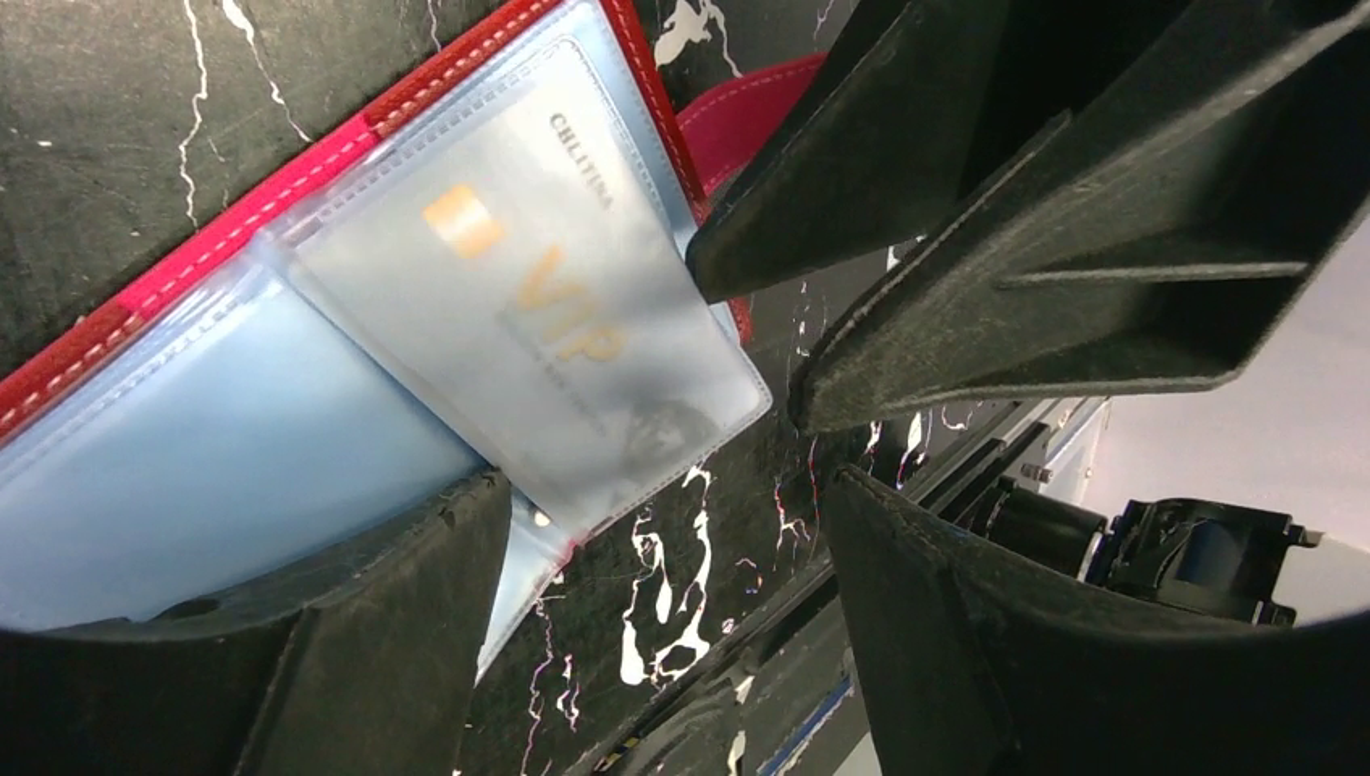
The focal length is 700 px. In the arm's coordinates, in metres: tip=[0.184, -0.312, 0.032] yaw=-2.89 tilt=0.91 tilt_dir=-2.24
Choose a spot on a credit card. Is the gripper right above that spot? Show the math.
Credit card: pixel (540, 298)
Where the gripper would land: (609, 453)
Gap right in the image ≈ -0.016 m
Gap up in the image ≈ 0.039 m
Image right, in the arm's axes = (cos(yaw), sin(yaw)) = (cos(-2.89), sin(-2.89)) = (-0.969, -0.249)
Image up, in the arm's axes = (-sin(yaw), cos(yaw)) = (0.249, -0.969)
Move = gap right × image right + gap up × image up = -0.016 × (-0.969, -0.249) + 0.039 × (0.249, -0.969) = (0.025, -0.034) m
Goal = tip + move = (0.184, -0.312) + (0.025, -0.034) = (0.209, -0.346) m
Distance to move = √(0.025² + (-0.034)²) = 0.042 m
Lined up (within 0.02 m)? 0.042 ≥ 0.02, so no
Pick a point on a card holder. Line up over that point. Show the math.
Card holder: pixel (244, 219)
Where the gripper would land: (609, 453)
Gap right in the image ≈ -0.063 m
Gap up in the image ≈ 0.057 m
Image right, in the arm's axes = (cos(yaw), sin(yaw)) = (cos(-2.89), sin(-2.89)) = (-0.969, -0.249)
Image up, in the arm's axes = (-sin(yaw), cos(yaw)) = (0.249, -0.969)
Move = gap right × image right + gap up × image up = -0.063 × (-0.969, -0.249) + 0.057 × (0.249, -0.969) = (0.075, -0.040) m
Goal = tip + move = (0.184, -0.312) + (0.075, -0.040) = (0.259, -0.352) m
Distance to move = √(0.075² + (-0.040)²) = 0.085 m
Lined up already (within 0.02 m)? 0.085 ≥ 0.02, so no
